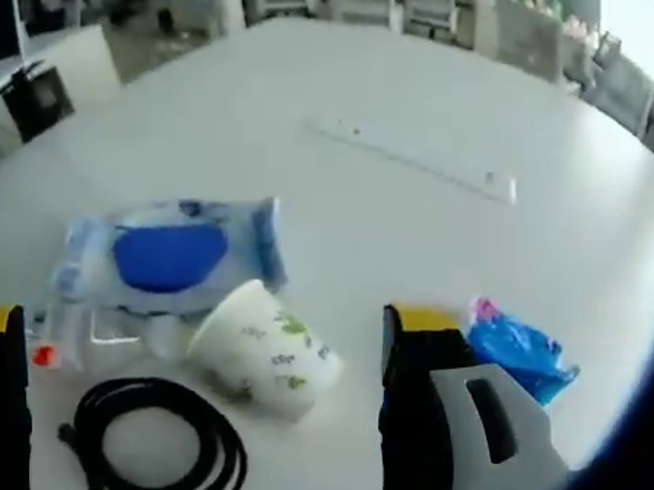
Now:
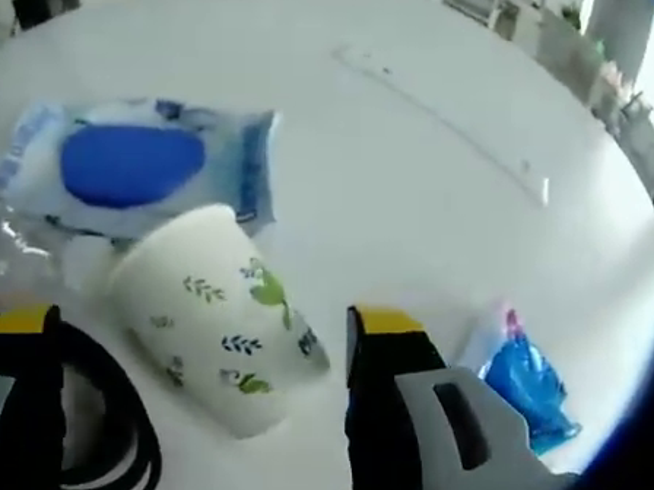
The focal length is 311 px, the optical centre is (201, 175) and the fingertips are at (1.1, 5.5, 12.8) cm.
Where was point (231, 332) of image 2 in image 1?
[276, 353]
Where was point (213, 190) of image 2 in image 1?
[239, 266]
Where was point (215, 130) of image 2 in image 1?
[230, 219]
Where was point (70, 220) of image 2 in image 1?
[138, 307]
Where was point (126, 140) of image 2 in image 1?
[164, 239]
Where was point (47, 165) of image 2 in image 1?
[104, 267]
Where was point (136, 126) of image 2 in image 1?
[168, 226]
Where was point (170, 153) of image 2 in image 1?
[200, 244]
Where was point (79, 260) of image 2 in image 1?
[161, 335]
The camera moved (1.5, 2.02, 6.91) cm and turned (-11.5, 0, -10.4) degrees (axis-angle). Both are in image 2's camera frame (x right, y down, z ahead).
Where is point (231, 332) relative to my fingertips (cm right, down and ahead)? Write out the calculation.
Same point in image 1: (276, 353)
Lens distortion: too large to triangulate
Estimated depth: about 9.0 cm
Right of the camera: about 1.0 cm
Down from the camera: about 5.0 cm
From the fingertips = (right, down, depth) - fingertips = (1.0, 5.0, 9.0) - (1.1, 5.5, 12.8) = (-0.1, -0.5, -3.8) cm
Between the fingers? maybe
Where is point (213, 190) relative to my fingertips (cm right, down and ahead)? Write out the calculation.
Same point in image 1: (239, 266)
Lens distortion: too large to triangulate
Estimated depth: about 18.9 cm
Right of the camera = (x - centre x) * depth / focal length = (213 - 201) * 18.9 / 311 = 0.7 cm
Down from the camera = (y - centre y) * depth / focal length = (190 - 175) * 18.9 / 311 = 0.9 cm
From the fingertips = (right, down, depth) - fingertips = (0.7, 0.9, 18.9) - (1.1, 5.5, 12.8) = (-0.4, -4.6, 6.1) cm
Between the fingers? no
